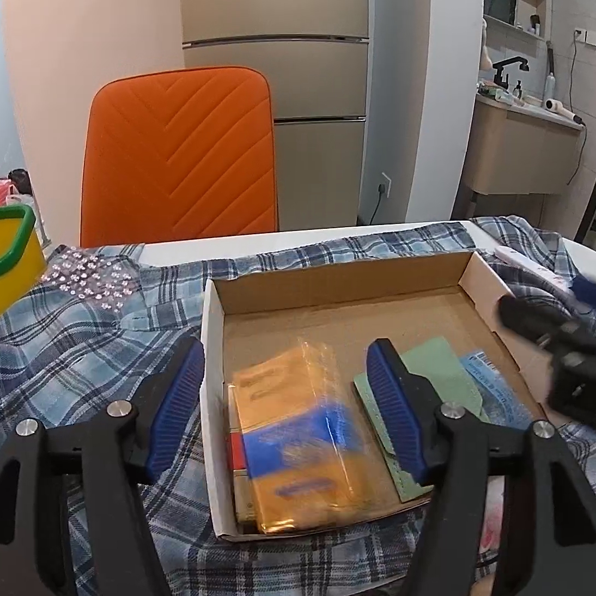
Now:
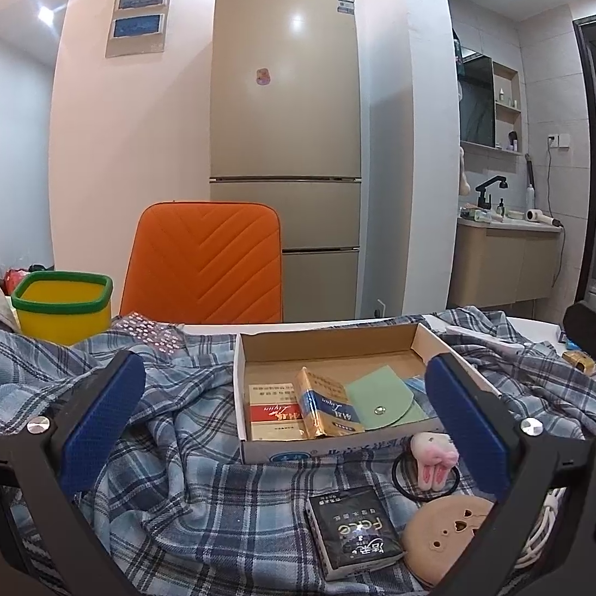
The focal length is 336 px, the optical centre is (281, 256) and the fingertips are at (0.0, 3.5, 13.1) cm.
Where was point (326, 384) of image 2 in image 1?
[349, 382]
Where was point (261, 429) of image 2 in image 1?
[250, 488]
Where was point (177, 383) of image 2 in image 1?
[125, 371]
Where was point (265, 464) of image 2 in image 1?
[260, 546]
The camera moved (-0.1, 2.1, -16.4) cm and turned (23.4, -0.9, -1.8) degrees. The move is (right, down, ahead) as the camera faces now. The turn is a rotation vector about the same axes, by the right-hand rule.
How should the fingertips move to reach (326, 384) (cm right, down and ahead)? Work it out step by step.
Match in image 1: (349, 382)
Lens distortion: small
With the camera's turn undone = (349, 382) rotated by (-23.4, 0.9, 1.8) degrees = (368, 584)
Shift in y = 584 - 384 = 200 px
Pixels from centre = 584 - 256 = 328 px
Depth = (focal length * move down - pixels from centre * move ahead) / shift = (336 * 2.1 - 328 * (-16.4)) / 200 = (705.6 - (-5379.2)) / 200 = 6084.8 / 200 = 30.4 cm
Right of the camera ~ 4.3 cm
Down from the camera ~ 12.3 cm
From the fingertips = (right, down, depth) - fingertips = (4.3, 12.3, 30.4) - (0.0, 3.5, 13.1) = (4.3, 8.8, 17.3) cm
Would the fingertips close on that exact spot? no
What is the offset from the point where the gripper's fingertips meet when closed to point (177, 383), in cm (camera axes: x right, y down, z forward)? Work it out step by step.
Match in image 1: (125, 371)
Lens distortion: large, but it mostly cancels out here
With the camera's turn undone = (125, 371) rotated by (-23.4, 0.9, 1.8) degrees = (83, 552)
Shift in y = 552 - 383 = 169 px
Pixels from centre = 552 - 256 = 296 px
Depth = (focal length * move down - pixels from centre * move ahead) / shift = (336 * 2.1 - 296 * (-16.4)) / 169 = (705.6 - (-4854.4)) / 169 = 5560 / 169 = 32.9 cm
Right of the camera ~ -11.2 cm
Down from the camera ~ 13.6 cm
From the fingertips = (right, down, depth) - fingertips = (-11.2, 13.6, 32.9) - (0.0, 3.5, 13.1) = (-11.2, 10.1, 19.8) cm
Would the fingertips close on that exact spot? no
